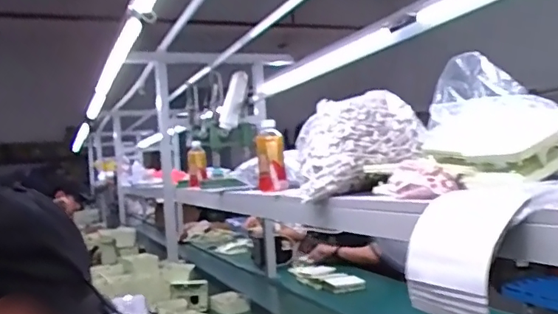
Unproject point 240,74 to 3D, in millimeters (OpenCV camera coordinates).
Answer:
(-130, -281, 1814)

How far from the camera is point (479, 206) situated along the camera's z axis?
0.657 m

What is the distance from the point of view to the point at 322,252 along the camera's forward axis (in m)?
2.526

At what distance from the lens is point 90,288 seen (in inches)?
24.94

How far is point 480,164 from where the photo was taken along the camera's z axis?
0.684 metres

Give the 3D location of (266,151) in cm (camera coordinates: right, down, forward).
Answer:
(-3.0, -1.3, 129.0)

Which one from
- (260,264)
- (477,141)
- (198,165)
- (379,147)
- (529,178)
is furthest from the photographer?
(260,264)

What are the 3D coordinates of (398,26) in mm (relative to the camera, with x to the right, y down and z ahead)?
(392, -425, 1732)

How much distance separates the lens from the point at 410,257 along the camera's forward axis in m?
0.647

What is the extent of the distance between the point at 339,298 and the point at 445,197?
1.431 m

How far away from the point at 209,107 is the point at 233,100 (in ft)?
1.019

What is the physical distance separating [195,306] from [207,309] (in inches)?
1.80

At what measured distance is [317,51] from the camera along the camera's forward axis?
2314 mm

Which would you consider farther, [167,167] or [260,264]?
[260,264]

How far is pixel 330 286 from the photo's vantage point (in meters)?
2.090

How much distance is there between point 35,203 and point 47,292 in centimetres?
10.0

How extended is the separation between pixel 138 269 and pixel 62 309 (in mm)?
1471

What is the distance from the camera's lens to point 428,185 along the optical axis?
0.726 meters

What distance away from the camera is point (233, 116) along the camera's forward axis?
1789 mm

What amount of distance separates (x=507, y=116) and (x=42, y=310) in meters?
0.688

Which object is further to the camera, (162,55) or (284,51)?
(284,51)

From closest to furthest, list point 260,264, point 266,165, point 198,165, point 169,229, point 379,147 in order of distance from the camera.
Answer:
1. point 379,147
2. point 266,165
3. point 198,165
4. point 169,229
5. point 260,264

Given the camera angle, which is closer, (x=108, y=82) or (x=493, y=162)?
(x=493, y=162)
